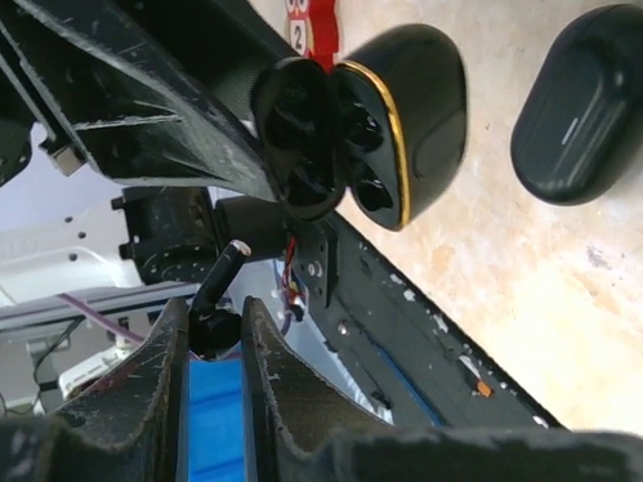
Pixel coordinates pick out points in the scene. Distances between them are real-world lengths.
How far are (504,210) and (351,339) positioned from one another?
203 mm

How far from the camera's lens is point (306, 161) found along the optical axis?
15.5 centimetres

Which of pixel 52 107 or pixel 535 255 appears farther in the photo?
pixel 535 255

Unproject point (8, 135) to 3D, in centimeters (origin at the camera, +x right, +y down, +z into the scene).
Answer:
(-15.8, -5.3, 26.0)

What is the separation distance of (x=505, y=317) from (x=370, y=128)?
0.542 feet

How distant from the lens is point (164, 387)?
84mm

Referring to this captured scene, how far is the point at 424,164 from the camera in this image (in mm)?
144

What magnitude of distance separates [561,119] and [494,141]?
67 millimetres

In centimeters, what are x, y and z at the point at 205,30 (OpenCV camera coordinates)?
(-3.4, -6.1, 15.8)

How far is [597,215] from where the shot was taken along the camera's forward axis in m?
0.214

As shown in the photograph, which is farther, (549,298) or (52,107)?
(549,298)

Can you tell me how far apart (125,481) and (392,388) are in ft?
1.167

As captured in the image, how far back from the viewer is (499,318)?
0.908 feet

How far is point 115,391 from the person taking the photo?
81 millimetres

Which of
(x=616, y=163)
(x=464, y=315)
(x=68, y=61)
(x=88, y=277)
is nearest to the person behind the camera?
(x=68, y=61)

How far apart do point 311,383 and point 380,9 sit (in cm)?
27.7

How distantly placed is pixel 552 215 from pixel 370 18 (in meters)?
0.166

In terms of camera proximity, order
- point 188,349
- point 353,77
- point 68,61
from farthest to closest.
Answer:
point 68,61 → point 353,77 → point 188,349

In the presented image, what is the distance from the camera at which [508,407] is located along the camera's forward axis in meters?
0.281

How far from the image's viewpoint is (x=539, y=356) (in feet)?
0.841

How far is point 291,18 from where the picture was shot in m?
0.392

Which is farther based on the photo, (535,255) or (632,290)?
(535,255)

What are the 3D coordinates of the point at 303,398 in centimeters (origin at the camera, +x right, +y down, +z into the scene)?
(-0.3, 2.3, 8.2)
